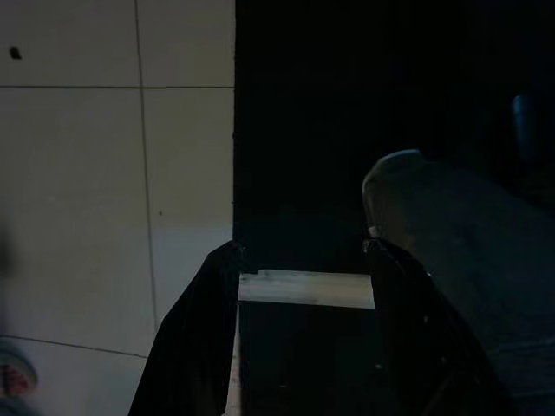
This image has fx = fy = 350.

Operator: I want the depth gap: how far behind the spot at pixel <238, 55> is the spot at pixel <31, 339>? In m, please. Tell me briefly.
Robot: Estimated 0.238 m.
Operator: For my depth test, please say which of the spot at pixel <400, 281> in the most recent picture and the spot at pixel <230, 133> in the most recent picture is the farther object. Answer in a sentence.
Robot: That would be the spot at pixel <230, 133> in the most recent picture.
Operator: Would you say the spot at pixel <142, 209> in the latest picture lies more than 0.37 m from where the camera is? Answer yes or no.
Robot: Yes
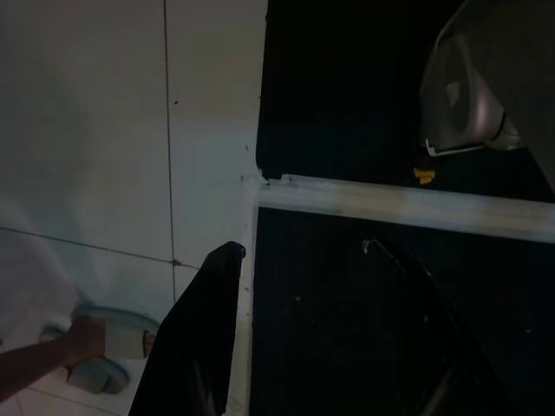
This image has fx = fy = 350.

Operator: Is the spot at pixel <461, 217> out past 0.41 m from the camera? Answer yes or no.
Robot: Yes
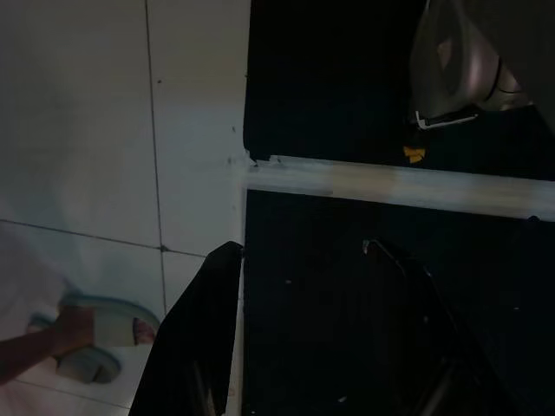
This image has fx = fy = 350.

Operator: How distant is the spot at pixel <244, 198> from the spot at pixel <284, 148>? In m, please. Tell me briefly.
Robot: Approximately 0.134 m.
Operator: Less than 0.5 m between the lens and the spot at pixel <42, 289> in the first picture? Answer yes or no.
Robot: No
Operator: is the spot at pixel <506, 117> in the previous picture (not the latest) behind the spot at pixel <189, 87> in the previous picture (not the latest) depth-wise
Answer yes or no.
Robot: No
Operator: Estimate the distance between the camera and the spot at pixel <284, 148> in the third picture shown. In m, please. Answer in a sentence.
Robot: It's about 0.646 m away.
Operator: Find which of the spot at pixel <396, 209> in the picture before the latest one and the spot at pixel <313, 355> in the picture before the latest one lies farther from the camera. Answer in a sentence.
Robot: The spot at pixel <313, 355> in the picture before the latest one sits farther back.
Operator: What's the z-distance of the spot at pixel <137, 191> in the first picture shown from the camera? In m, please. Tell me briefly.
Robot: Somewhere near 0.735 m.
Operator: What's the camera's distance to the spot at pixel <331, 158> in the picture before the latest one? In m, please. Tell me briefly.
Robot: Around 0.636 m.
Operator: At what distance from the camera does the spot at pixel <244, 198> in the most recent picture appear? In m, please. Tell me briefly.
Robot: About 0.707 m from the camera.
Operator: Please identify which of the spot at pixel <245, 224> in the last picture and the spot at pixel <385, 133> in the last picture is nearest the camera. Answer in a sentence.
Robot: That would be the spot at pixel <385, 133> in the last picture.
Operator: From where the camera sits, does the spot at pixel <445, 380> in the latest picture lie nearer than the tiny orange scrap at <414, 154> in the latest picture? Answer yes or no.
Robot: Yes
